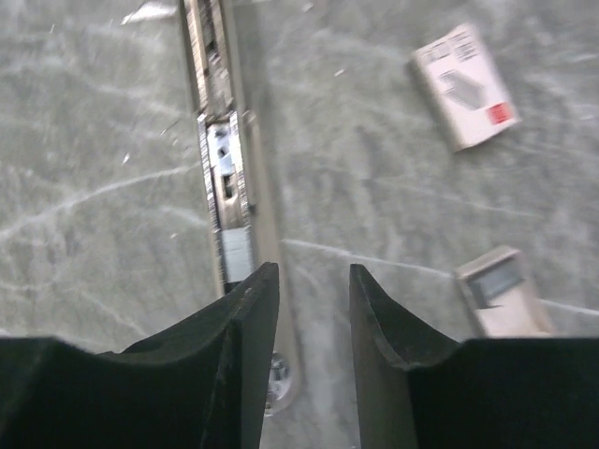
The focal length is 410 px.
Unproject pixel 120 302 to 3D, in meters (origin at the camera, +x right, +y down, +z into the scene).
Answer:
(-0.093, 0.041, 0.218)

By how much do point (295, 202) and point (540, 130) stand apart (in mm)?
133

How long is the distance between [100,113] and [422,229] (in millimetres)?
176

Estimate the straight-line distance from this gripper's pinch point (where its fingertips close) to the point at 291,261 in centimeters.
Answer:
6.3

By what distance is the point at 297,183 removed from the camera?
0.209 meters

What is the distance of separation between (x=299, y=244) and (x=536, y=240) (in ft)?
0.407

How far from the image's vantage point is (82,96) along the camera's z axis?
21.3 cm

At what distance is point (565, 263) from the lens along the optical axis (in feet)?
0.669

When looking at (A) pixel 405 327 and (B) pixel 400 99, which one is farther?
(B) pixel 400 99

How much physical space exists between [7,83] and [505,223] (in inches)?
10.49

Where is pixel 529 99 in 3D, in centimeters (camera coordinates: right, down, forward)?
(11.9, -6.5, 20.0)

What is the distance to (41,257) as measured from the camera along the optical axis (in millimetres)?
219

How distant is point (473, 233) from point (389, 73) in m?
0.093

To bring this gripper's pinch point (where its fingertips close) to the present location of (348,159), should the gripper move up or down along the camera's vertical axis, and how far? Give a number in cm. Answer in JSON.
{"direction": "up", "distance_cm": 5.1}

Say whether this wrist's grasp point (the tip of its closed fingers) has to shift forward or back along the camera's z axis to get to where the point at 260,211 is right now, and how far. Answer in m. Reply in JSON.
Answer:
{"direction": "forward", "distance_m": 0.053}

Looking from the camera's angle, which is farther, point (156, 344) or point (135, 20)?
point (135, 20)

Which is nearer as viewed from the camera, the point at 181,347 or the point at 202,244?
the point at 181,347

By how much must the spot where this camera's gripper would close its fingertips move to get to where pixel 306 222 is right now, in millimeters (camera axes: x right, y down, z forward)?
(-1, -19, 61)

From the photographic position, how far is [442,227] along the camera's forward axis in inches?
8.13

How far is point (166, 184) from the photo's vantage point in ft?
0.700

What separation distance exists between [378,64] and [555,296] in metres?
0.153

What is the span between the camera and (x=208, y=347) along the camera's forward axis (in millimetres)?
74

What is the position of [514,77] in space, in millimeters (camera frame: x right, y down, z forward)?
(111, -76, 200)

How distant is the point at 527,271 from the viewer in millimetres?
203

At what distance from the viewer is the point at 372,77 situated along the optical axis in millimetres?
204
